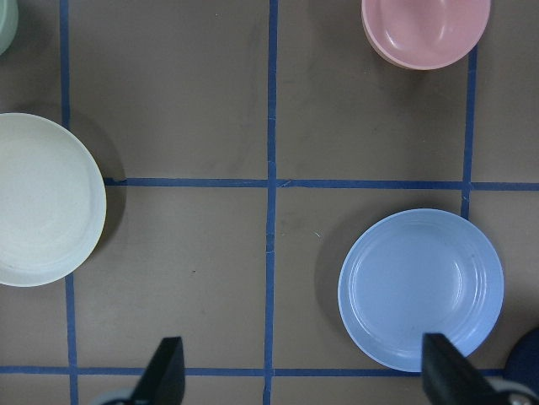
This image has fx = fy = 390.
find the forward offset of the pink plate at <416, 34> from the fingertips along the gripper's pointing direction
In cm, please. 32.2 centimetres
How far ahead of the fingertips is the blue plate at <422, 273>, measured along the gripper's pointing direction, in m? 0.321 metres
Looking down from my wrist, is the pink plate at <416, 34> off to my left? no
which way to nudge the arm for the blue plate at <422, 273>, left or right right
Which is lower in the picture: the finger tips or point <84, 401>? point <84, 401>
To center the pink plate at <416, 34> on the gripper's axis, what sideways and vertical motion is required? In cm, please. right by 15.6 centimetres, then up by 21.9 centimetres
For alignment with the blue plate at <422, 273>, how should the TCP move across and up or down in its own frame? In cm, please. right by 17.4 centimetres, then down by 6.6 centimetres
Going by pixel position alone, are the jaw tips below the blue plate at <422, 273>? yes
